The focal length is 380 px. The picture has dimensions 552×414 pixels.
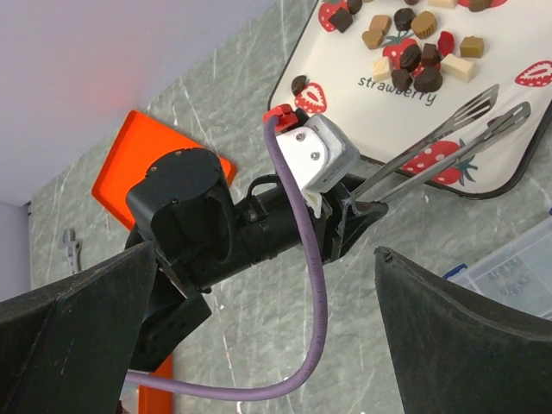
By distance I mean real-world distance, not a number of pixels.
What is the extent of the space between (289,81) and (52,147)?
0.56 metres

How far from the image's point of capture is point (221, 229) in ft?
0.92

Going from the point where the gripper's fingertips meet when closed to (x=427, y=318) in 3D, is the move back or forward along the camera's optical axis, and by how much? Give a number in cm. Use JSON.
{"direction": "back", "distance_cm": 5.4}

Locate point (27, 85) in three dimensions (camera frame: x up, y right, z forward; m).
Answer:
(0.215, -0.441, 0.655)

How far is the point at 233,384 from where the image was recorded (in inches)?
20.89

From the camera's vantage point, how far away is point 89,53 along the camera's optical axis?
2.072ft

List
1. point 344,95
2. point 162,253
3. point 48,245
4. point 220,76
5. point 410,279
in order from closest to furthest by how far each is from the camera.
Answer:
point 410,279 → point 162,253 → point 344,95 → point 220,76 → point 48,245

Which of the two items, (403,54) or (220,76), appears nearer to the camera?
(403,54)

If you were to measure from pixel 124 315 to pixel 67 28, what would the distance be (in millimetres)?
625

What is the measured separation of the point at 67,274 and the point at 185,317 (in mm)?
630

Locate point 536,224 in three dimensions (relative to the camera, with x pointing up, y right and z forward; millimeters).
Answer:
(-18, 269, 384)

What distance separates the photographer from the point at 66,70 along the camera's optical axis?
0.65 meters

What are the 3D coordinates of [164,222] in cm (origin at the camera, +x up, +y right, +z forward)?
(-1.1, -7.5, 24.9)

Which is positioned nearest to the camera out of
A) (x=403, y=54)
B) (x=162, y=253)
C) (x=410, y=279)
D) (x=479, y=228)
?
(x=410, y=279)

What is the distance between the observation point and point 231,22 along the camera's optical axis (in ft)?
2.15

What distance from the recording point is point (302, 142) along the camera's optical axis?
10.30 inches

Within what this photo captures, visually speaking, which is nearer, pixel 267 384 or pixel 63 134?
pixel 267 384

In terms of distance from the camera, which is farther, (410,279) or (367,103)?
(367,103)

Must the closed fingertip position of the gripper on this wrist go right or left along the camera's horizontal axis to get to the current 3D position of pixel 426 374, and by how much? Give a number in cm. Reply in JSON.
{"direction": "right", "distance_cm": 4.5}

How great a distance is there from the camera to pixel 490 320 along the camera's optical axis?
2.95 inches

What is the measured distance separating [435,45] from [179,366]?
58.6 cm

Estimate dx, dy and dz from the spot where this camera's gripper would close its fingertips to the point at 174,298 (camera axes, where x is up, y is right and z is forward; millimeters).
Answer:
(-51, -70, 132)

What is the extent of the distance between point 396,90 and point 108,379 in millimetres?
477

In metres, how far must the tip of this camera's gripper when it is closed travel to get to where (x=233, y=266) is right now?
0.17

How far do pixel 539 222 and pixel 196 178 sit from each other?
31.7 cm

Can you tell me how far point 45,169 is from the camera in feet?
2.85

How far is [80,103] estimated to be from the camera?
72.5 cm
